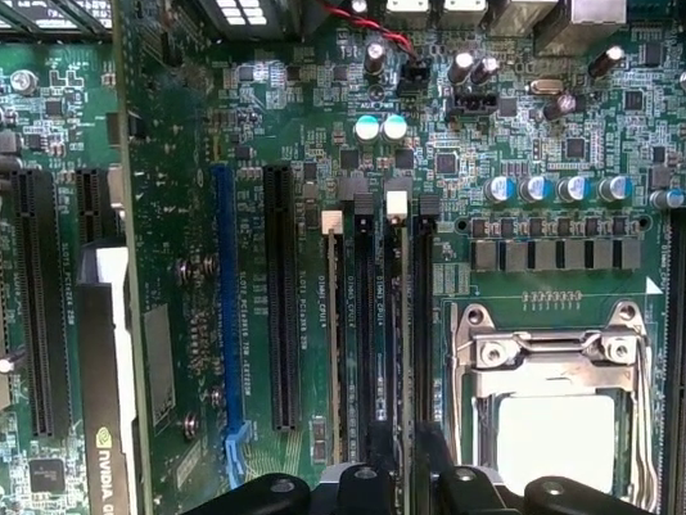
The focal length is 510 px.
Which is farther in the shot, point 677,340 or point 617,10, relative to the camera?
point 677,340

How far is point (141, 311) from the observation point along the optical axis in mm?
109

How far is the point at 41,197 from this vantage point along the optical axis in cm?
17.1

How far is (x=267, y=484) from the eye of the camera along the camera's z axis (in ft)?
0.333

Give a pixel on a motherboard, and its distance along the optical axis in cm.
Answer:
(188, 162), 14.0 cm

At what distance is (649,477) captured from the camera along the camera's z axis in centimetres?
17.6

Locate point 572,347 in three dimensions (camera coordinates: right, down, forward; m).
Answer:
(0.082, 0.032, 0.175)

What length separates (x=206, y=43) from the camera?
16.1 cm

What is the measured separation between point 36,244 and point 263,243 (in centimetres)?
7.4

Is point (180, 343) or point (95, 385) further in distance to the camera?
point (180, 343)

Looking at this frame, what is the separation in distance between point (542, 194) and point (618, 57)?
0.049 metres

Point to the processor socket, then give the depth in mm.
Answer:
(554,392), 174 mm

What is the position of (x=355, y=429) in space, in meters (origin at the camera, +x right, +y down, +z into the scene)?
(0.004, 0.062, 0.178)

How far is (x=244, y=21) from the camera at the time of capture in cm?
15.9

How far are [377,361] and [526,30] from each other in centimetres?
12.3

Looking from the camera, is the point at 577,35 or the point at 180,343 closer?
the point at 180,343

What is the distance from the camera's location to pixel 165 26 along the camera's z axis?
0.127 m

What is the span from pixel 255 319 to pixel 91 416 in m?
0.073

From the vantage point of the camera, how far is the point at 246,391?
0.588ft
